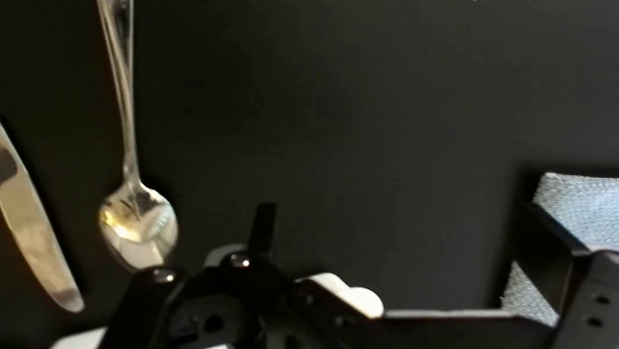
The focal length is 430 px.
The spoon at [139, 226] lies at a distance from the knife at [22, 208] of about 5.5 cm.
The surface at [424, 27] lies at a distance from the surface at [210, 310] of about 19.6 cm.
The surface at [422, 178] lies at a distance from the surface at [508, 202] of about 7.1 cm.
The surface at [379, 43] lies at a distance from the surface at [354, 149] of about 6.1 cm.
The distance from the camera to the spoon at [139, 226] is 23.3 cm.
